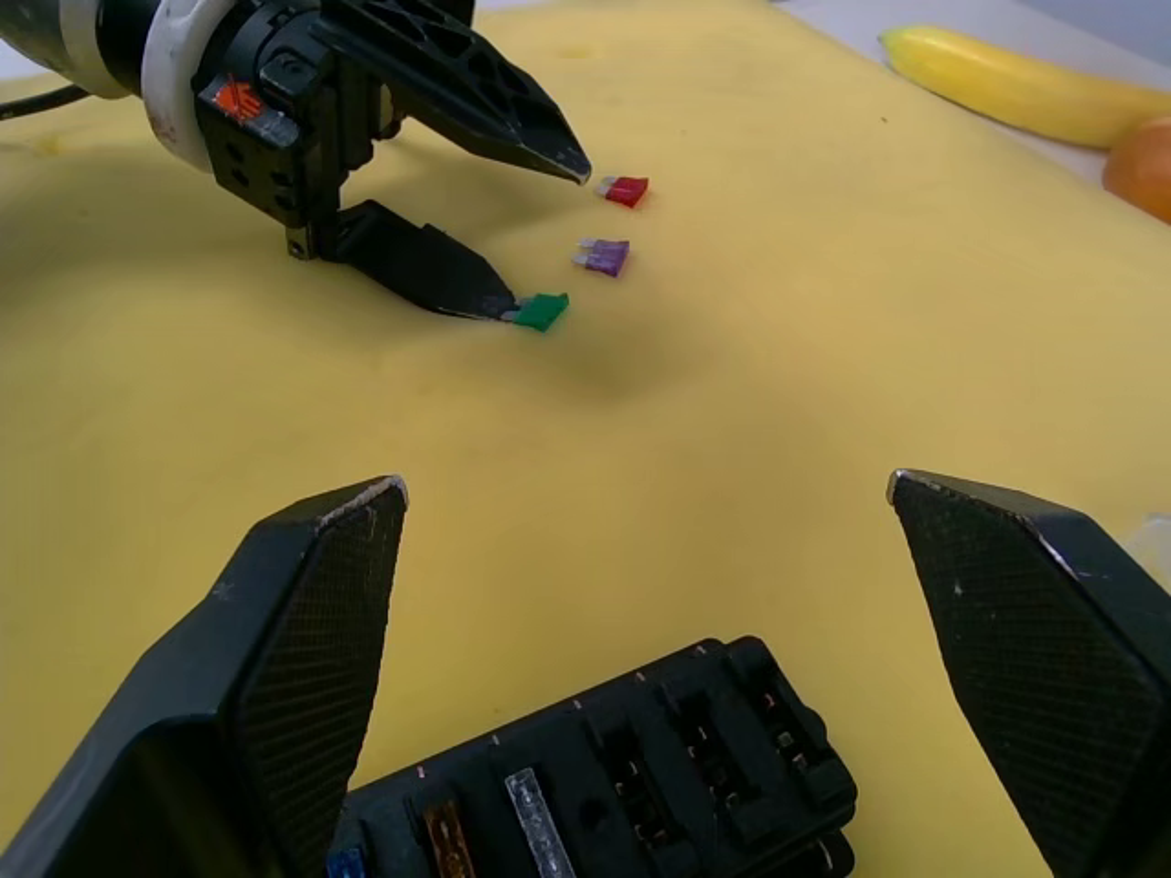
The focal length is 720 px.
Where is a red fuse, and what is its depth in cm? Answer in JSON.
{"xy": [624, 191], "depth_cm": 30.0}
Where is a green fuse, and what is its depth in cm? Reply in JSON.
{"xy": [538, 311], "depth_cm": 24.4}
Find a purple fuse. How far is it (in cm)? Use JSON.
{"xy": [604, 256], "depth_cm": 26.7}
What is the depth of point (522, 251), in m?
0.267
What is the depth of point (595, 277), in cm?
26.1
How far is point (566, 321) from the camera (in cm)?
24.2
